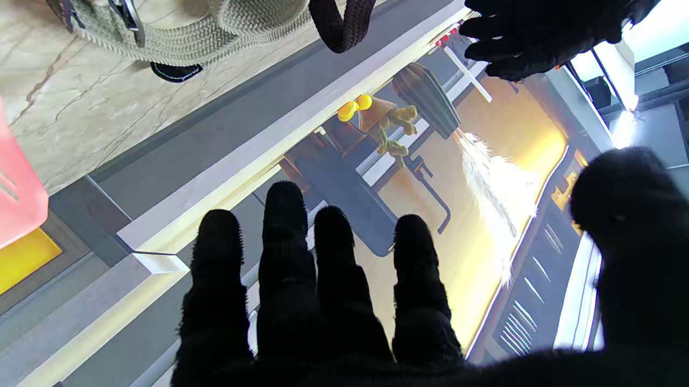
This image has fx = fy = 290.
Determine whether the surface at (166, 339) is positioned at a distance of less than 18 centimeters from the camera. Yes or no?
No
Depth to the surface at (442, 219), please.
Depth: 61.6 centimeters.
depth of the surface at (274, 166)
The surface at (274, 166) sits about 48.9 centimeters away.
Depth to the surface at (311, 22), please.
Roughly 48.2 centimeters from the viewpoint.
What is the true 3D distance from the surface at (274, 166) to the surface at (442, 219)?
Around 35.8 centimeters, point to point.
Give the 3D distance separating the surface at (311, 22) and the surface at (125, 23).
Roughly 36.4 centimeters in a straight line.
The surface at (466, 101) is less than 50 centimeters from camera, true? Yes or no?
No
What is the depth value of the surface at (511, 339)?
It's 61.4 centimeters away.
